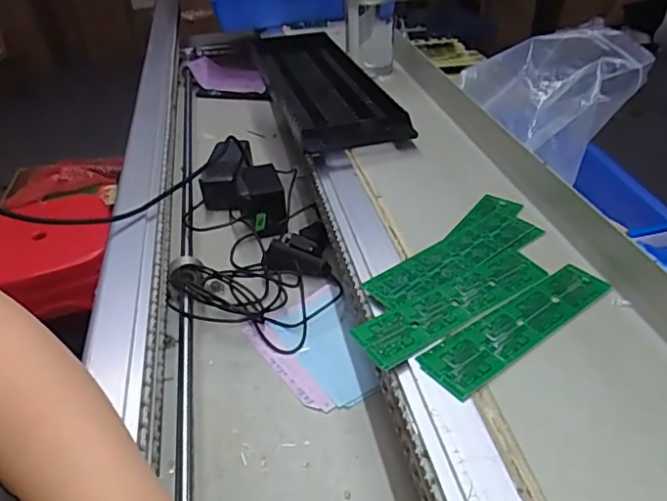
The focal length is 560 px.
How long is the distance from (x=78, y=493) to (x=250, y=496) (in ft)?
0.627

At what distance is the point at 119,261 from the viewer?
1.717 ft

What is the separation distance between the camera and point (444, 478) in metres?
0.339

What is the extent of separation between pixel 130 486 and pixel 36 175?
1298 millimetres

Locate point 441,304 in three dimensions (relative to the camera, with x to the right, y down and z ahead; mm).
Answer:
(87, 44, 450)

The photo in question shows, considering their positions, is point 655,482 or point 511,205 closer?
point 655,482

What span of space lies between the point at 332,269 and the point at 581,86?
15.50 inches

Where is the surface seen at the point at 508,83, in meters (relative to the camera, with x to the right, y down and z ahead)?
(0.240, -0.229, 0.773)

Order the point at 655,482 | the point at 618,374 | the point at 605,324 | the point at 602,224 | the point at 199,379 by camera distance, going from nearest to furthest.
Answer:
the point at 655,482
the point at 618,374
the point at 605,324
the point at 602,224
the point at 199,379

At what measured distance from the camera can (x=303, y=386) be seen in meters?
0.536

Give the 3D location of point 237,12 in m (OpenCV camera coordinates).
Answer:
(-0.188, -0.465, 1.093)

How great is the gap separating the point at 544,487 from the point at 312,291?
357 mm

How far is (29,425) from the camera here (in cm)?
29.9

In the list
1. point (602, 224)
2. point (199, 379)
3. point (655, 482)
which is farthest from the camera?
point (199, 379)

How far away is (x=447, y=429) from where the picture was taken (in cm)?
36.1

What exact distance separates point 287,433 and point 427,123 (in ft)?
1.521

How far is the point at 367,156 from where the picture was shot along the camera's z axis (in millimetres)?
682

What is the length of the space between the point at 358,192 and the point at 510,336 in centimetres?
24.6

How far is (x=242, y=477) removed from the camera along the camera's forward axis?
0.463 meters

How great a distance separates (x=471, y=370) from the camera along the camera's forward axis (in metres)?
0.397

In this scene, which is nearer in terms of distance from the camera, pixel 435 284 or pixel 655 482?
pixel 655 482

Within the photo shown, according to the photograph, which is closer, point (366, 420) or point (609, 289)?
point (609, 289)

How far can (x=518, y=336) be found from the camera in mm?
425
